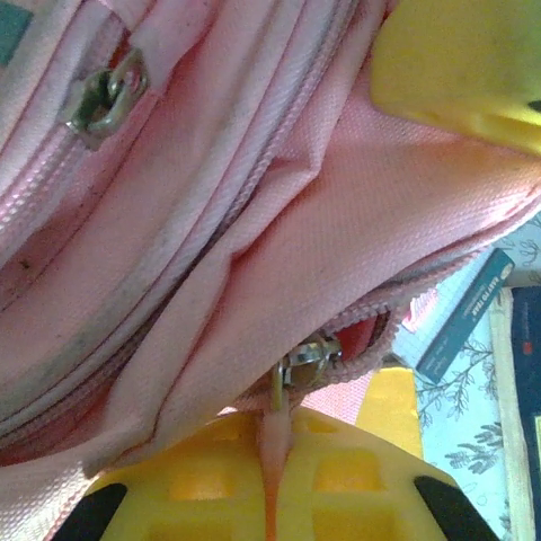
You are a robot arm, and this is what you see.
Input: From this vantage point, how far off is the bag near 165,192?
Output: ~7.8cm.
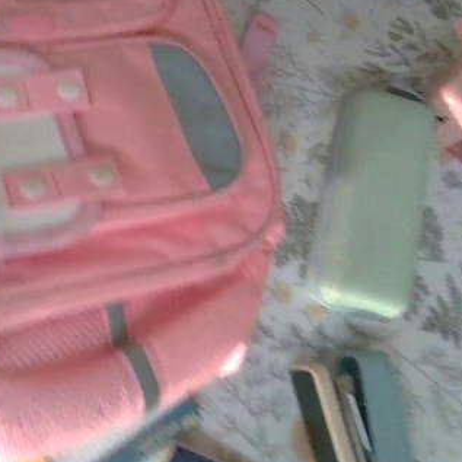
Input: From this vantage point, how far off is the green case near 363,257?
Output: ~39.7cm.
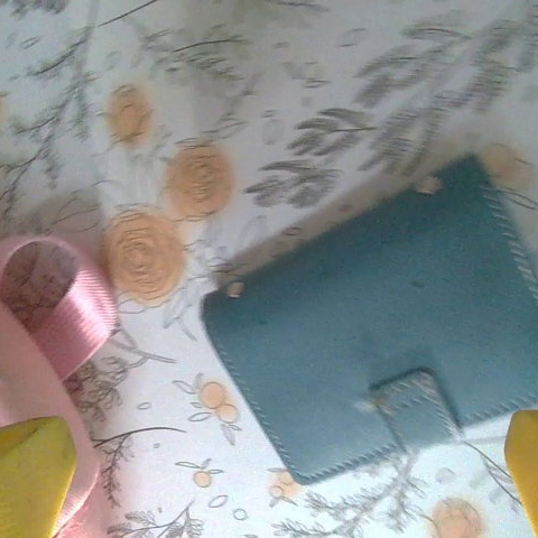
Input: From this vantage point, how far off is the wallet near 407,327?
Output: ~13.7cm.
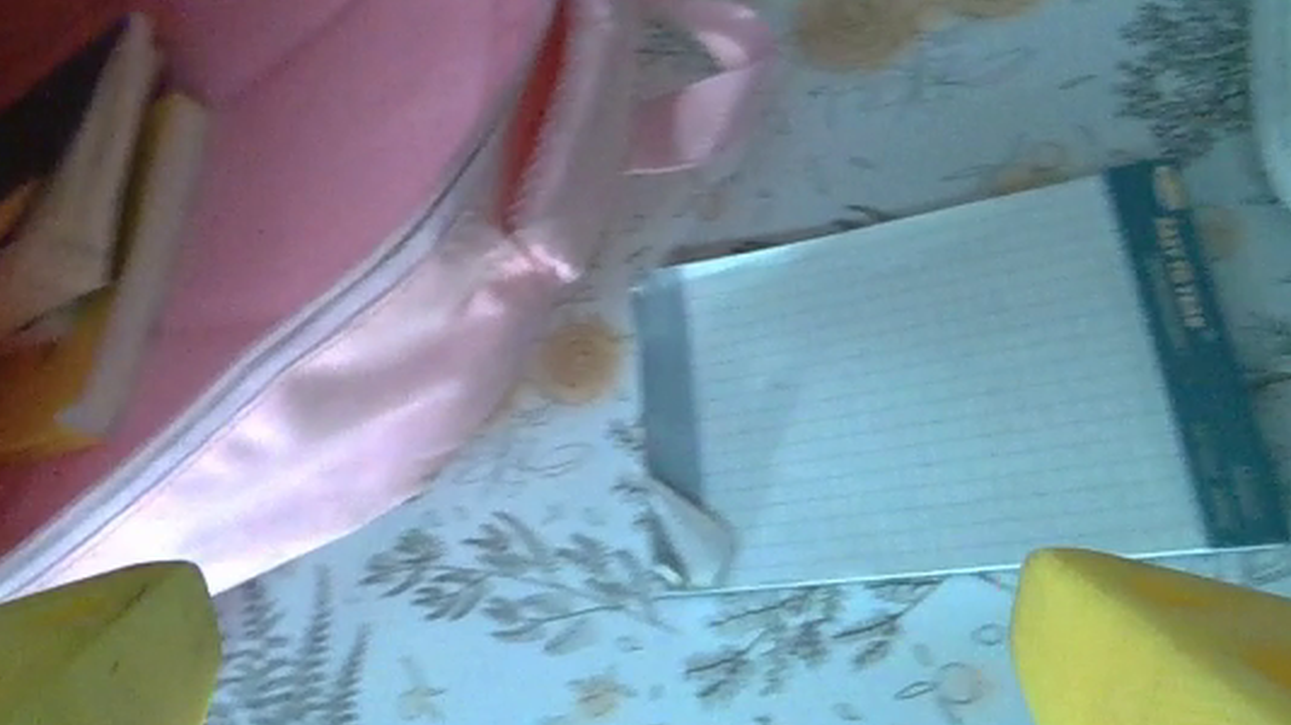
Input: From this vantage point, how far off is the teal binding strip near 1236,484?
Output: ~21.1cm.
